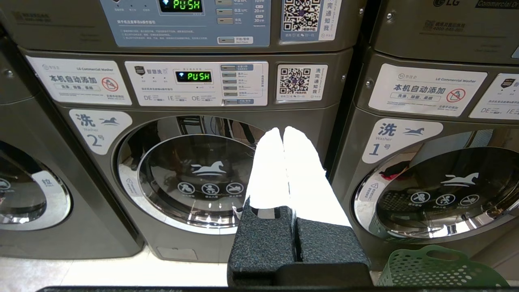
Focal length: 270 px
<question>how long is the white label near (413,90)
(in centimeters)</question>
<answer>~19.5 centimetres</answer>
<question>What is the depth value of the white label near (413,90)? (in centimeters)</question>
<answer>~53.9 centimetres</answer>
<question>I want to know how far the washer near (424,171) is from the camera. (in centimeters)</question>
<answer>~71.7 centimetres</answer>
